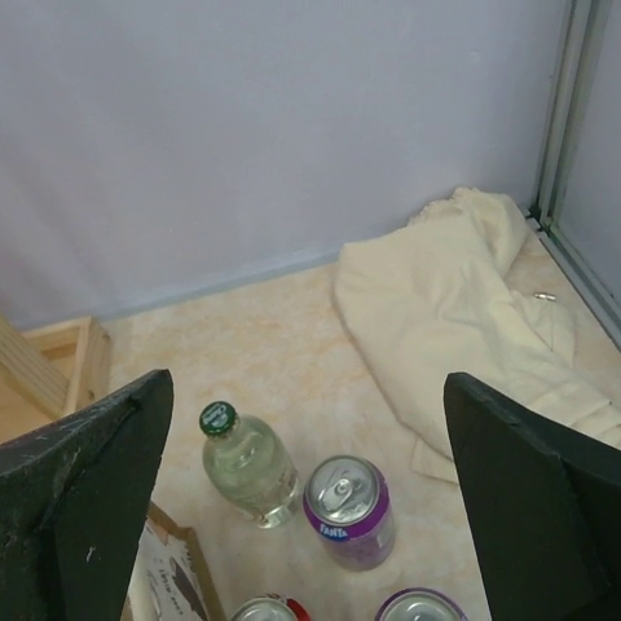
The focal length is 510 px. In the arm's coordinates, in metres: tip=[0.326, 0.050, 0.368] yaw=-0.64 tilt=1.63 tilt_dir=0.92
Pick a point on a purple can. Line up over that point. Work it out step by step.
Purple can: at (346, 503)
Spot straight below the gripper: (386, 603)
Offset right in the picture ≈ -0.022 m
Offset up in the picture ≈ 0.063 m
Picture right, in the arm's axes = (cos(yaw), sin(yaw)) = (cos(-0.64), sin(-0.64)) = (0.802, -0.597)
Picture up, in the arm's axes = (-sin(yaw), cos(yaw)) = (0.597, 0.802)
Move = offset right · picture right + offset up · picture up = -0.022 · (0.802, -0.597) + 0.063 · (0.597, 0.802) = (0.020, 0.064) m
Target = tip + move = (0.326, 0.050) + (0.020, 0.064) = (0.346, 0.114) m
Length of the move = √(0.020² + 0.064²) = 0.067 m
Already lined up (within 0.02 m)? 0.067 ≥ 0.02, so no
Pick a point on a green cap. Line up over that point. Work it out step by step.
Green cap: at (216, 419)
Spot straight below the gripper: (386, 603)
Offset right in the picture ≈ -0.105 m
Offset up in the picture ≈ 0.108 m
Picture right, in the arm's axes = (cos(yaw), sin(yaw)) = (cos(-0.64), sin(-0.64)) = (0.802, -0.597)
Picture up, in the arm's axes = (-sin(yaw), cos(yaw)) = (0.597, 0.802)
Move = offset right · picture right + offset up · picture up = -0.105 · (0.802, -0.597) + 0.108 · (0.597, 0.802) = (-0.020, 0.149) m
Target = tip + move = (0.326, 0.050) + (-0.020, 0.149) = (0.306, 0.199) m
Length of the move = √((-0.020)² + 0.149²) = 0.150 m
Already lined up (within 0.02 m)? 0.150 ≥ 0.02, so no
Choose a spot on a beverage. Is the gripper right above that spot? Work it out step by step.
Beverage: at (249, 465)
Spot straight below the gripper: (386, 603)
Offset right in the picture ≈ -0.095 m
Offset up in the picture ≈ 0.095 m
Picture right, in the arm's axes = (cos(yaw), sin(yaw)) = (cos(-0.64), sin(-0.64)) = (0.802, -0.597)
Picture up, in the arm's axes = (-sin(yaw), cos(yaw)) = (0.597, 0.802)
Move = offset right · picture right + offset up · picture up = -0.095 · (0.802, -0.597) + 0.095 · (0.597, 0.802) = (-0.019, 0.133) m
Target = tip + move = (0.326, 0.050) + (-0.019, 0.133) = (0.307, 0.183) m
Length of the move = √((-0.019)² + 0.133²) = 0.134 m
Lined up (within 0.02 m)? 0.134 ≥ 0.02, so no
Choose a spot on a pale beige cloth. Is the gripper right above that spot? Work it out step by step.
Pale beige cloth: at (430, 311)
Spot straight below the gripper: (386, 603)
Offset right in the picture ≈ 0.070 m
Offset up in the picture ≈ 0.285 m
Picture right, in the arm's axes = (cos(yaw), sin(yaw)) = (cos(-0.64), sin(-0.64)) = (0.802, -0.597)
Picture up, in the arm's axes = (-sin(yaw), cos(yaw)) = (0.597, 0.802)
Move = offset right · picture right + offset up · picture up = 0.070 · (0.802, -0.597) + 0.285 · (0.597, 0.802) = (0.226, 0.187) m
Target = tip + move = (0.326, 0.050) + (0.226, 0.187) = (0.552, 0.237) m
Length of the move = √(0.226² + 0.187²) = 0.293 m
Lined up (within 0.02 m)? 0.293 ≥ 0.02, so no
